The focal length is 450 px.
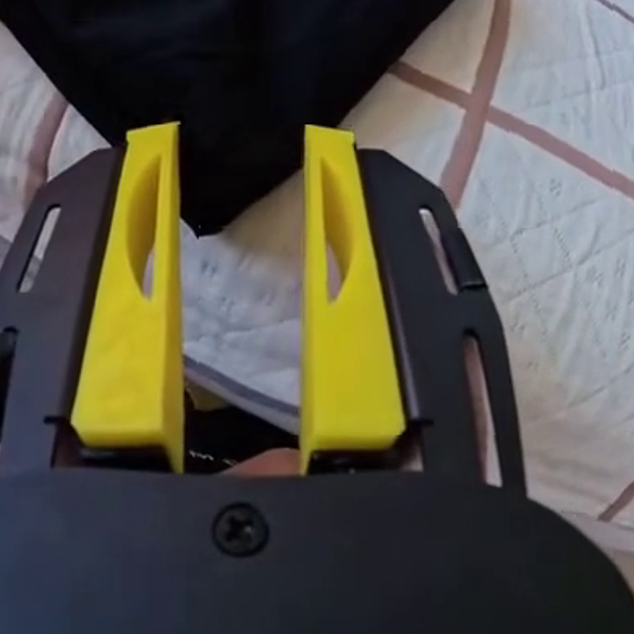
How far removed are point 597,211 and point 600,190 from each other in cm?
1.3

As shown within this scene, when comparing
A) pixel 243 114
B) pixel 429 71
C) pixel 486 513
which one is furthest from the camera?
pixel 429 71

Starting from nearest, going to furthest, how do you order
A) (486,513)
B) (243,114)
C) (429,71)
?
(486,513) < (243,114) < (429,71)

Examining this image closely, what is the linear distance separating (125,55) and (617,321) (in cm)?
24.2

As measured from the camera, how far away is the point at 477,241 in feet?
0.591

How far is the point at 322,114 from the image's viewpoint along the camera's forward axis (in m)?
0.165

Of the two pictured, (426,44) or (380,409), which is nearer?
(380,409)

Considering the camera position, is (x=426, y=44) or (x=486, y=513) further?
(x=426, y=44)

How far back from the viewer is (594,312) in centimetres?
18.6

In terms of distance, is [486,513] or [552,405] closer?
[486,513]

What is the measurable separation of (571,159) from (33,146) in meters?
0.254

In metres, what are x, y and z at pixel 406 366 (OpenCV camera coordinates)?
(0.015, 0.008, 0.075)

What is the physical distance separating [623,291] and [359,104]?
5.94 inches

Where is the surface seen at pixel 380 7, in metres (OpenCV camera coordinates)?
(0.032, -0.129, 0.161)

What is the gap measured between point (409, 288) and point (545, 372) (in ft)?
0.432

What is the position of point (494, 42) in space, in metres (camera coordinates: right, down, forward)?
(0.101, -0.138, 0.202)

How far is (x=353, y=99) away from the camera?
172 mm

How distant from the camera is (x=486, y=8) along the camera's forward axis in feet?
0.680

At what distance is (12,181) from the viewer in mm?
169

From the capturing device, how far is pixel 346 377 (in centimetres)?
7.3

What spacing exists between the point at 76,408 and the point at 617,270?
8.62 inches

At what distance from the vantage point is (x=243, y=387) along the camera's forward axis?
0.681 feet

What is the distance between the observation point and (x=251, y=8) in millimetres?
152
